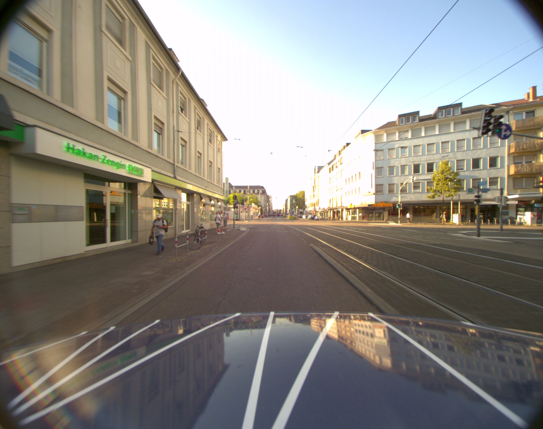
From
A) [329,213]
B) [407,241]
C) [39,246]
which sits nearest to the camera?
[39,246]

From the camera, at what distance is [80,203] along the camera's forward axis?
6.55m

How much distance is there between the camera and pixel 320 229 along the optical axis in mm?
18628

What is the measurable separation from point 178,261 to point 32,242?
3.72 metres

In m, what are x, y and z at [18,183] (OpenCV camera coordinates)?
(-6.59, -0.86, 4.95)

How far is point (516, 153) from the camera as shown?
2690cm

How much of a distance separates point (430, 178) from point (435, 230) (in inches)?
715

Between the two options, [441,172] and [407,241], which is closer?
[407,241]

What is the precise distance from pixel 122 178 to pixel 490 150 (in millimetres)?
43757

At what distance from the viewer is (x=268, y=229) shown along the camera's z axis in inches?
787

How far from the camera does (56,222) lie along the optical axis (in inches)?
227

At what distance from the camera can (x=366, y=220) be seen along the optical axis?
36290 millimetres

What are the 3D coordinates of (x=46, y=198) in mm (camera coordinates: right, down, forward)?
(-6589, -543, 5555)

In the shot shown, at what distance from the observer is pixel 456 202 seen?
93.2ft

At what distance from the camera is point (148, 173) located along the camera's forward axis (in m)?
8.95

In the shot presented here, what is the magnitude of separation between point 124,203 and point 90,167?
3.01 metres

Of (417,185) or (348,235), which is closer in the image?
(348,235)

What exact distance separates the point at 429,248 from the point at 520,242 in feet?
23.5

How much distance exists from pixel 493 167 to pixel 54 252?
159 ft

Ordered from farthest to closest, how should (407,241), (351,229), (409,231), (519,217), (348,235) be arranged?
1. (519,217)
2. (351,229)
3. (409,231)
4. (348,235)
5. (407,241)

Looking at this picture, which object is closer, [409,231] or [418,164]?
[409,231]

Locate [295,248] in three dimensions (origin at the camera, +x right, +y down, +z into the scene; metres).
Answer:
(1.04, 1.46, 8.78)

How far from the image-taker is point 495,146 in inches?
1097
